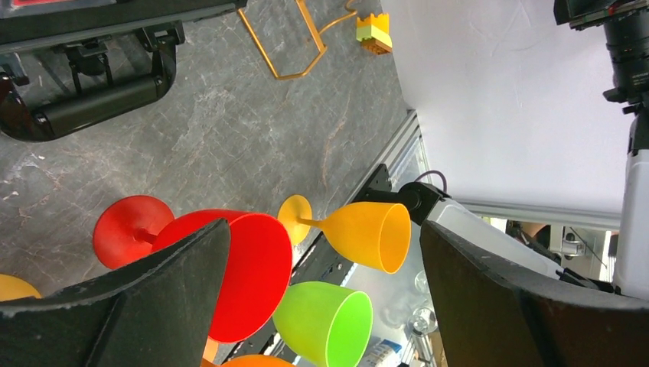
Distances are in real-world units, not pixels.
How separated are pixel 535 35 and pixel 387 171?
366 mm

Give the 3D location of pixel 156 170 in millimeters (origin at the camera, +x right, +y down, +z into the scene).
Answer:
(-173, -14, 328)

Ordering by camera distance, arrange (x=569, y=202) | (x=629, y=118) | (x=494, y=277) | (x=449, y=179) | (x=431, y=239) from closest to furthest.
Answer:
(x=494, y=277) → (x=431, y=239) → (x=629, y=118) → (x=569, y=202) → (x=449, y=179)

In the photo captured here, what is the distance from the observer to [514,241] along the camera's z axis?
0.478 m

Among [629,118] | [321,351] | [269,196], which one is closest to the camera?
[321,351]

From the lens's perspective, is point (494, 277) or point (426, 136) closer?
point (494, 277)

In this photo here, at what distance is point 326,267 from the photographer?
562 millimetres

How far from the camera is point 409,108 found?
31.48 inches

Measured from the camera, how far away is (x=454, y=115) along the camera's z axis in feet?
2.538

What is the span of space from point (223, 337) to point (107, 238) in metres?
0.164

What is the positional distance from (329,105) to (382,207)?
0.229 m

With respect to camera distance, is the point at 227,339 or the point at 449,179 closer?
the point at 227,339

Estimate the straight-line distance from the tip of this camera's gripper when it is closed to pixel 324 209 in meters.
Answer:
0.404

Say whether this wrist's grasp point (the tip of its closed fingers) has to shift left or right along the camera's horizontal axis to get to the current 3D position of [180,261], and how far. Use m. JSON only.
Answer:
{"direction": "left", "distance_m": 0.042}

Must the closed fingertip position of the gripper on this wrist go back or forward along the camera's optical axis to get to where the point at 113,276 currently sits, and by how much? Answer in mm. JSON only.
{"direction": "back", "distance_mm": 65}

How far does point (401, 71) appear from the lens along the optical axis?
0.770 meters

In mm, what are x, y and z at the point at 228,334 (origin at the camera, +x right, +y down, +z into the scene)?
(-66, 98, 215)

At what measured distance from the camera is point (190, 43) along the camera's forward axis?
34.6 cm

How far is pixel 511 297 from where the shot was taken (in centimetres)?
7.4

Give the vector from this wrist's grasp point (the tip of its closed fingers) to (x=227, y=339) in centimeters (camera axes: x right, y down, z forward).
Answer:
(-6.3, 8.0, 6.1)

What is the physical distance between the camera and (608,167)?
0.672 metres

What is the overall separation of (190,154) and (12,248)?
6.35 inches

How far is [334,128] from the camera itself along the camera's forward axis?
0.560 m

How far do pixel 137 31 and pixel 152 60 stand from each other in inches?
1.17

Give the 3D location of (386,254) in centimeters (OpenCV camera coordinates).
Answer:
(7.0, 8.8, 41.2)

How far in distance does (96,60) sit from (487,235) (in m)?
0.510

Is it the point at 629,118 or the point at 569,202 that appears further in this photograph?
the point at 569,202
